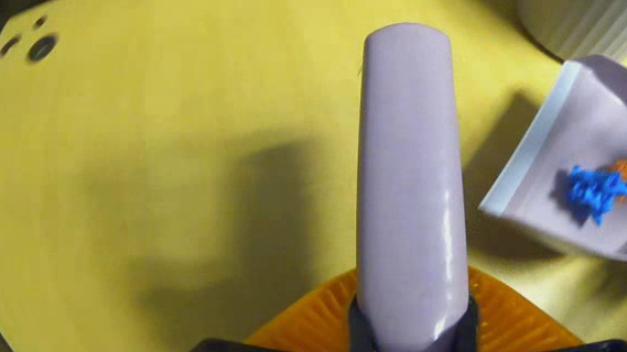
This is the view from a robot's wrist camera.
What depth does the camera see point <581, 275> at? About 262 millimeters from the camera.
Point <197, 209> is how far from the camera? I'd estimate 302 millimeters.
what is distance of point <411, 176> to the camera I'd estimate 117 millimeters.
Which is at less depth: point <333, 63> or point <358, 345>? Point <358, 345> is closest.
